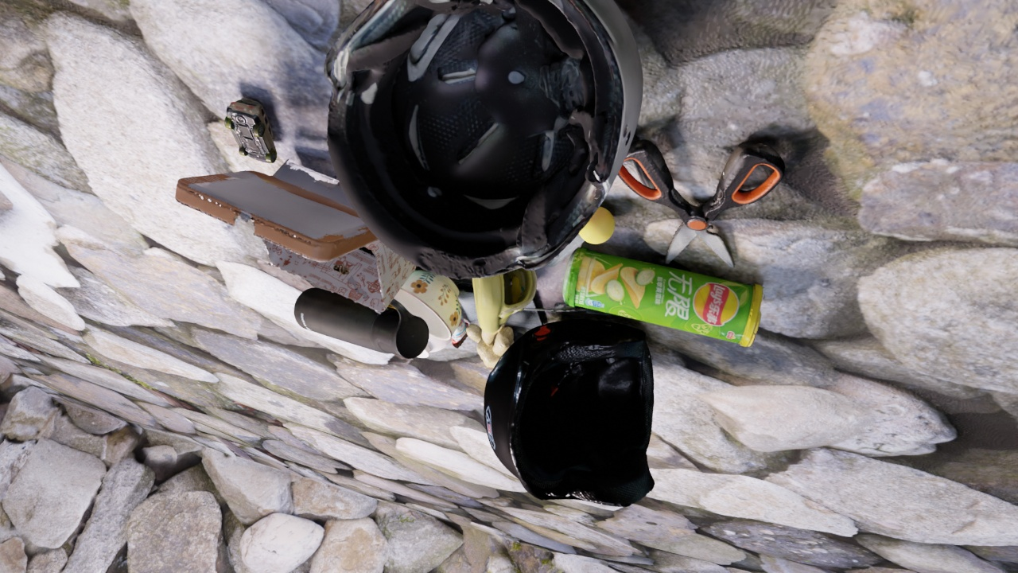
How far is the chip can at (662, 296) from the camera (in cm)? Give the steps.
Opposite edges: (565, 277), (759, 316)
True size across the line of sight ≈ 22.7 cm
Size in the image = √((759 - 565)² + (316 - 277)²) = 198 px
Focal length ≈ 730 px
Distance from the camera = focal length × true size / size in the image = 730 × 22.7 / 198 = 83.7 cm
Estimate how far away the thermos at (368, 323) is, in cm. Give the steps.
Opposite edges: (294, 306), (428, 340)
True size across the line of sight ≈ 19.9 cm
Size in the image = √((428 - 294)² + (340 - 306)²) = 138 px
Distance from the camera = focal length × true size / size in the image = 730 × 19.9 / 138 = 105.3 cm
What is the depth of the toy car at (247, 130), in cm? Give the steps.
Opposite edges: (245, 98), (268, 163)
True size across the line of sight ≈ 7.8 cm
Size in the image = √((268 - 245)² + (163 - 98)²) = 69 px
Distance from the camera = focal length × true size / size in the image = 730 × 7.8 / 69 = 82.5 cm
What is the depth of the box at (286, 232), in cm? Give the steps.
Opposite edges: (185, 177), (383, 310)
True size across the line of sight ≈ 26.7 cm
Size in the image = √((383 - 185)² + (310 - 177)²) = 239 px
Distance from the camera = focal length × true size / size in the image = 730 × 26.7 / 239 = 81.6 cm
